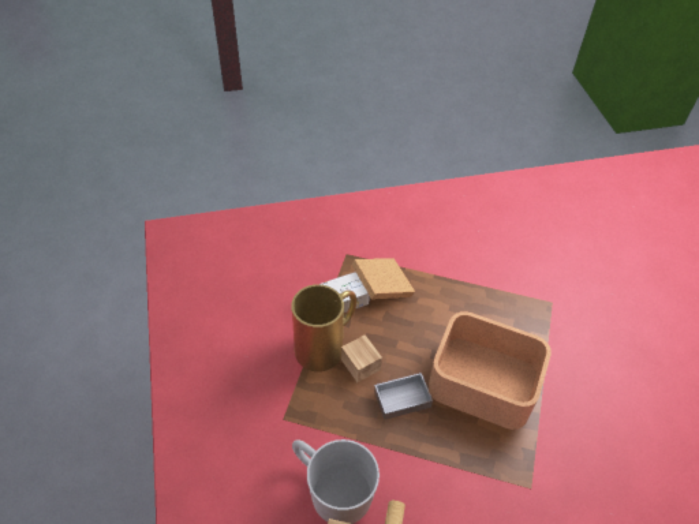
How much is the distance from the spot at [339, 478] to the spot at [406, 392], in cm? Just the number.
15.6

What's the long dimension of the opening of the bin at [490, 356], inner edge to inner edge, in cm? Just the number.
13.1

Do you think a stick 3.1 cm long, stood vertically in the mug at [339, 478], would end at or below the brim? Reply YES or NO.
YES.

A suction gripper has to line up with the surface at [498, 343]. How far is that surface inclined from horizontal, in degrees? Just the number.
89

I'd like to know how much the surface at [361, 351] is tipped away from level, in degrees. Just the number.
0

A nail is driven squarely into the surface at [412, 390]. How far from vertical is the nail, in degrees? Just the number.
1

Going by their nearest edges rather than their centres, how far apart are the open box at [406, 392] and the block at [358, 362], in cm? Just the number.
2.4

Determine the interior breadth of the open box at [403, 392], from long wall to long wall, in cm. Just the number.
4.1

